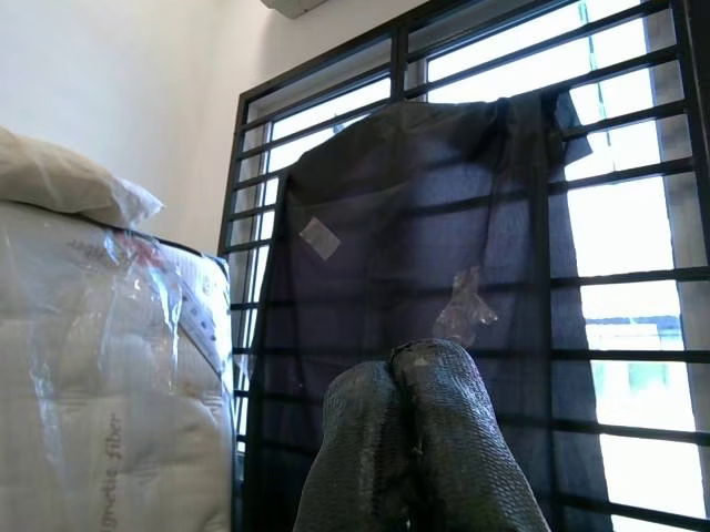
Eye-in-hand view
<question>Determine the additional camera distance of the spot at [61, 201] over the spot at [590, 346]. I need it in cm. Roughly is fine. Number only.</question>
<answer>11</answer>
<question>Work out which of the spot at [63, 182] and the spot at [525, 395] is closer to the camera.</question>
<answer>spot at [525, 395]</answer>
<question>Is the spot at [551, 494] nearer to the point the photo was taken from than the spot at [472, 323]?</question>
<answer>yes</answer>
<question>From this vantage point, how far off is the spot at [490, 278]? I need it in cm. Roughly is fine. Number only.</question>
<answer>76</answer>
